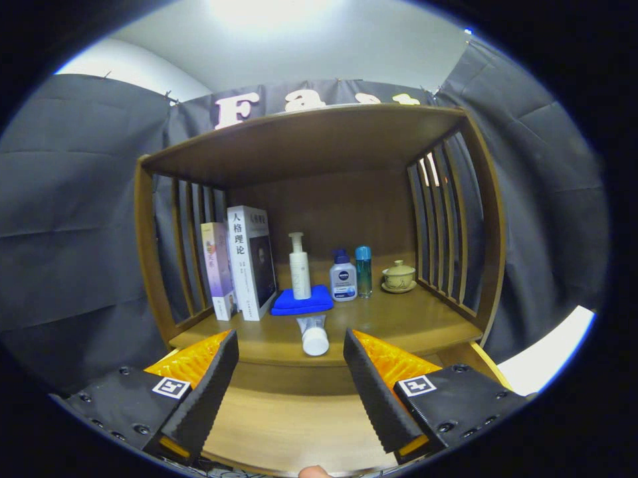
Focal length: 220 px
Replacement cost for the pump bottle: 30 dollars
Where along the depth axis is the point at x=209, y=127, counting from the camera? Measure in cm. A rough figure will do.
96
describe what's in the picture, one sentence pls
A gripper with orange-lined fingers faces a wooden shelf holding two books, some toiletry bottles, a tube, a blue cloth and a small lidded cup, with dark fabric hung around it.
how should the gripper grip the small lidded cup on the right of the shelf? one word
Gently
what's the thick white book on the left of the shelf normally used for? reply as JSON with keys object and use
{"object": "book", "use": "reading"}
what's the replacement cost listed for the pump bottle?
30 dollars
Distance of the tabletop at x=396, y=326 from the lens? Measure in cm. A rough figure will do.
34
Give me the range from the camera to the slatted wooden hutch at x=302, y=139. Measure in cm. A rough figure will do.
35
